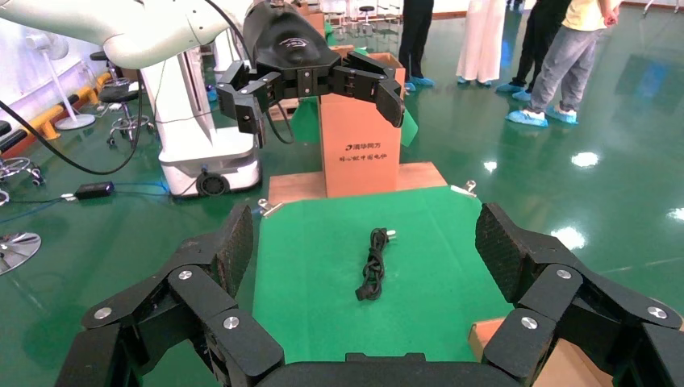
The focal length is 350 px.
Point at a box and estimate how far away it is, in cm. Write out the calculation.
Location: (360, 137)
Edges: (322, 146), (399, 141)
Size in the image = √((399 − 322)² + (146 − 141)²) = 77 px
True size ≈ 38.3 cm
Depth = focal length × true size ÷ size in the image = 350 × 38.3 ÷ 77 = 174.1 cm
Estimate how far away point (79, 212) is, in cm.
207.5
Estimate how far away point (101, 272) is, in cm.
167.5
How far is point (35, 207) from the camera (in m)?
2.134
